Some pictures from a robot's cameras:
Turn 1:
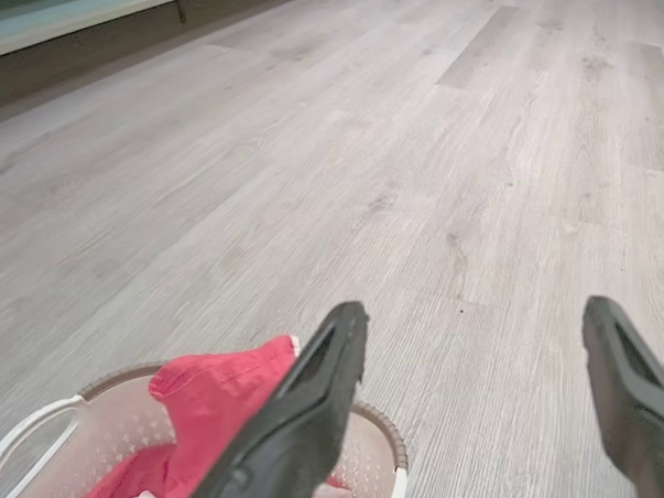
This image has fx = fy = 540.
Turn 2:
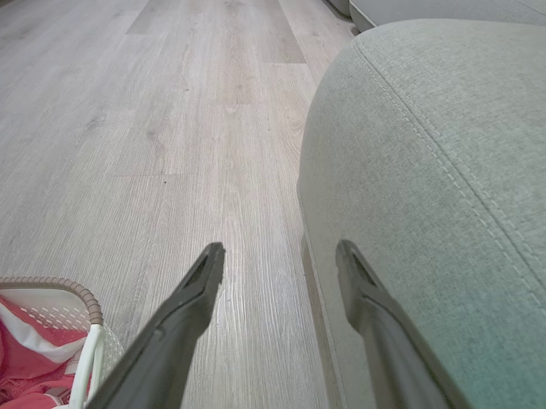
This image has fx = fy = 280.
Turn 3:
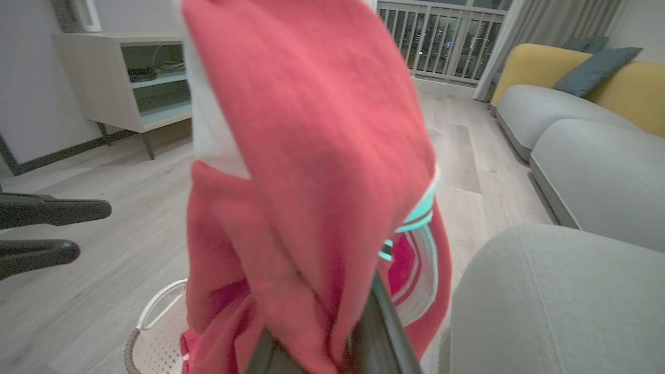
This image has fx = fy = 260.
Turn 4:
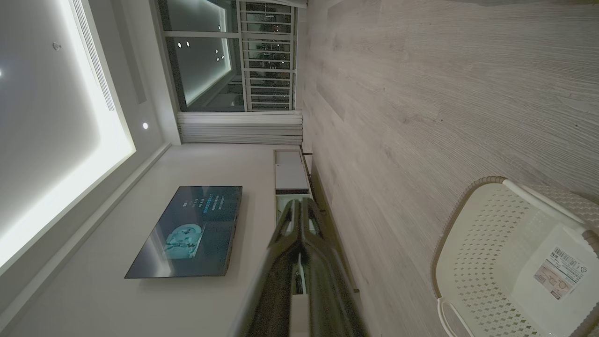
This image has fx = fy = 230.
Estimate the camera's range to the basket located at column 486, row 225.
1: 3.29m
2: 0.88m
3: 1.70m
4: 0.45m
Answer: 4
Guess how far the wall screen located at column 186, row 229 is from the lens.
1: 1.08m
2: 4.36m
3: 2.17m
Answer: 3
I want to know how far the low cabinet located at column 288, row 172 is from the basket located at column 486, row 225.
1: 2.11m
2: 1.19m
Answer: 1
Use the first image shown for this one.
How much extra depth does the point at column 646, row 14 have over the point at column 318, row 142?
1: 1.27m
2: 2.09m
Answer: 1
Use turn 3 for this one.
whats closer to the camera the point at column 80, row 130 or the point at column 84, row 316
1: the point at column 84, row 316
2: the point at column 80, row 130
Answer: 1
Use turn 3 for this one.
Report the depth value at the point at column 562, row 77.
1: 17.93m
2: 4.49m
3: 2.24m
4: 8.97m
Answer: 3
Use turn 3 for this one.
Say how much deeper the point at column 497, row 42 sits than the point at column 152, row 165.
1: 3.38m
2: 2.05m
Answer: 2
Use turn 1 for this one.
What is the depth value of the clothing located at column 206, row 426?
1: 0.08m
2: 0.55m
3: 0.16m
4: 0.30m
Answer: 2
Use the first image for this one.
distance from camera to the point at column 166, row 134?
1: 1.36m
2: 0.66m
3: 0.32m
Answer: 1
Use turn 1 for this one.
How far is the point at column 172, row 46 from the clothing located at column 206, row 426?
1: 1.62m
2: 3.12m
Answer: 1
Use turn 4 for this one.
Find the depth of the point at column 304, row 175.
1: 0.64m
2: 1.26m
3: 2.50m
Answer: 3
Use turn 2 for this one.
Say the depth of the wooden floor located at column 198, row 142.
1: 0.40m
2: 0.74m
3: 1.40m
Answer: 2
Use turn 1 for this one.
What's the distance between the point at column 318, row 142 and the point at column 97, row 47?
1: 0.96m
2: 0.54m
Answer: 1
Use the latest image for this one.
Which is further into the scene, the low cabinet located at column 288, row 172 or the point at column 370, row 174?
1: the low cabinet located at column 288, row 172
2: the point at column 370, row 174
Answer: 1
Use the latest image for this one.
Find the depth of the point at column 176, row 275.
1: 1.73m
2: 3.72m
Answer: 1
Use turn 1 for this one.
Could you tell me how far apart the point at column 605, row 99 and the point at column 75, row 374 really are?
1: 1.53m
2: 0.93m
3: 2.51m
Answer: 1
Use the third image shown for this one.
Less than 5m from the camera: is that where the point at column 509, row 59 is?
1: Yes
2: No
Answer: 1
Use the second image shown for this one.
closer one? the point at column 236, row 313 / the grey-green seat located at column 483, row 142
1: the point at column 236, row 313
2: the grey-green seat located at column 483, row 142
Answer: 2
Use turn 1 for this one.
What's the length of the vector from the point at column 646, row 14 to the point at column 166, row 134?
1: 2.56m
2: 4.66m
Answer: 1
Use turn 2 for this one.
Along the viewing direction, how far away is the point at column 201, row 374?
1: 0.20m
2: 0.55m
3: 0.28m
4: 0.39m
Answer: 4
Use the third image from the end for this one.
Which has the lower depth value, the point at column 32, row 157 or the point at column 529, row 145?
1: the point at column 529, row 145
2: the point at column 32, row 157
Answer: 1
